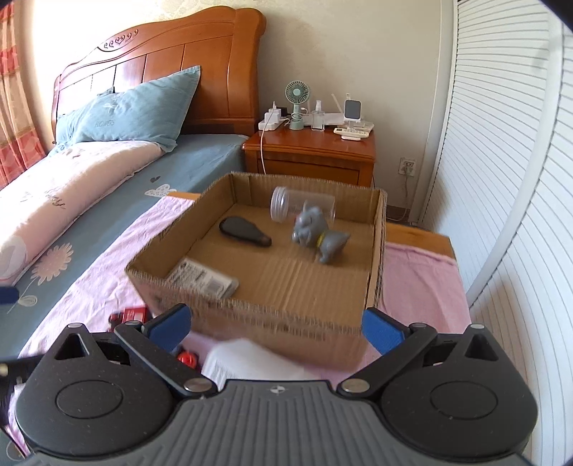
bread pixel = not found
true distance the grey toy animal at <317, 233> to the point at <177, 281> (m) = 0.181
